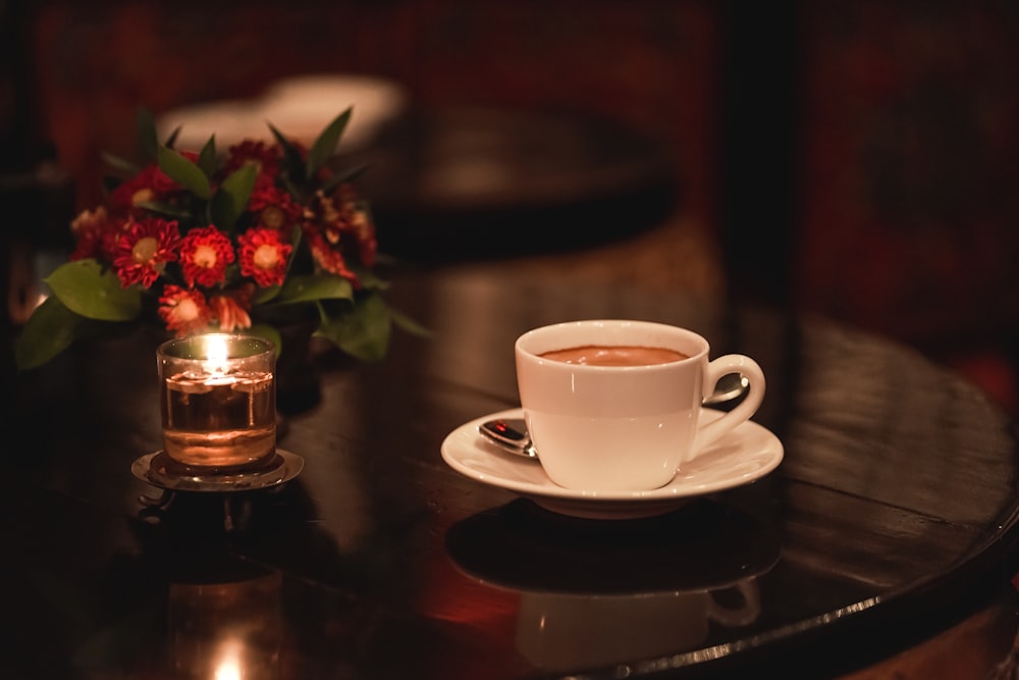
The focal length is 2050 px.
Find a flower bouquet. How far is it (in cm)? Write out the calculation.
Position in the image: (223, 249)
Edges: (46, 279), (373, 233)
Span in pixels = √((373 - 46)² + (279 - 233)²) = 330 px
Physical span ≈ 16.1 cm
Distance from the camera = focal length · physical span / span in pixels = 2050 · 16.1 / 330 = 100.0 cm
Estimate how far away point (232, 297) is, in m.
0.98
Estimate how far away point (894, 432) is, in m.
1.03
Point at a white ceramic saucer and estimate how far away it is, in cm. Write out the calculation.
Position in the image: (686, 485)
Edges: (457, 470), (781, 461)
Span in pixels = √((781 - 457)² + (470 - 461)²) = 324 px
Physical span ≈ 14.5 cm
Distance from the camera = focal length · physical span / span in pixels = 2050 · 14.5 / 324 = 91.7 cm
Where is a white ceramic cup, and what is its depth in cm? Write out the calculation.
Position in the image: (623, 403)
Edges: (523, 407), (763, 397)
Span in pixels = √((763 - 523)² + (407 - 397)²) = 240 px
Physical span ≈ 10.5 cm
Distance from the camera = focal length · physical span / span in pixels = 2050 · 10.5 / 240 = 89.7 cm
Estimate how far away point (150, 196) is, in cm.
100.8
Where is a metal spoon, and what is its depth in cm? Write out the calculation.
Position in the image: (523, 440)
Edges: (488, 438), (747, 385)
Span in pixels = √((747 - 488)² + (438 - 385)²) = 264 px
Physical span ≈ 12.2 cm
Distance from the camera = focal length · physical span / span in pixels = 2050 · 12.2 / 264 = 94.7 cm
